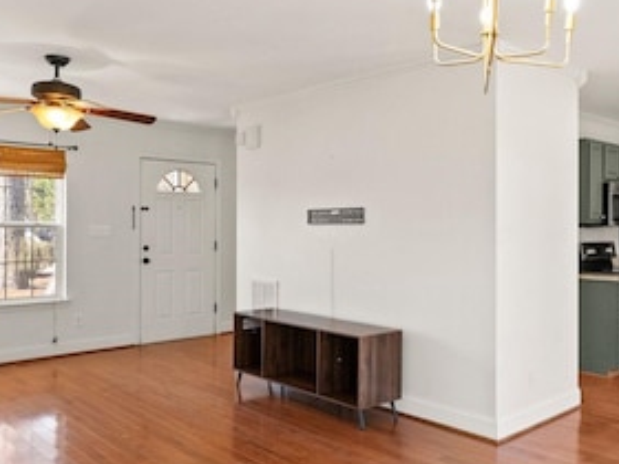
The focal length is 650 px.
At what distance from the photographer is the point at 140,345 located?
7.64 metres

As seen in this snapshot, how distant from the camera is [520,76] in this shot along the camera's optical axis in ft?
14.0

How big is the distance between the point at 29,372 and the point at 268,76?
362 cm

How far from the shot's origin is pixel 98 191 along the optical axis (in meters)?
7.35

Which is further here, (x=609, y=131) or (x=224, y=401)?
(x=609, y=131)

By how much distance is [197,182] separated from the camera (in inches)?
321

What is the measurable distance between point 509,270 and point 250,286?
8.68 feet

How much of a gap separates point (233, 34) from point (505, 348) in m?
2.61

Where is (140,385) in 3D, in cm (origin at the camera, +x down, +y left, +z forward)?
(131, 140, 583)

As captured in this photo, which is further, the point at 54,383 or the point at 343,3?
the point at 54,383

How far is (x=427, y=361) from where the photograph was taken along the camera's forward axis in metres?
4.53

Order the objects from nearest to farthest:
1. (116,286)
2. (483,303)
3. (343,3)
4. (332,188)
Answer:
(343,3) < (483,303) < (332,188) < (116,286)

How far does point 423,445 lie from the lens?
407 cm

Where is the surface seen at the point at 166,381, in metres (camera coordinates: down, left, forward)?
(1.31, 1.21, 5.97)

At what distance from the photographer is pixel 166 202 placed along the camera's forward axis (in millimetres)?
7907

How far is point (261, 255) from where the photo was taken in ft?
19.8

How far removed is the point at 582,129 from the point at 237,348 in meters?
4.11

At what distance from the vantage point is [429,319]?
4513 millimetres

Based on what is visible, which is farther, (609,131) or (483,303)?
(609,131)

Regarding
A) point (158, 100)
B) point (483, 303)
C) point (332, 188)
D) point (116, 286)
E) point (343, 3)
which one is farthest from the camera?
point (116, 286)

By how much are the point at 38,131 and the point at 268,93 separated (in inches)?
102

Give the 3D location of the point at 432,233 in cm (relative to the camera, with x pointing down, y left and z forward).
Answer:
(1, -87, 448)

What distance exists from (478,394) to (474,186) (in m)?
1.36
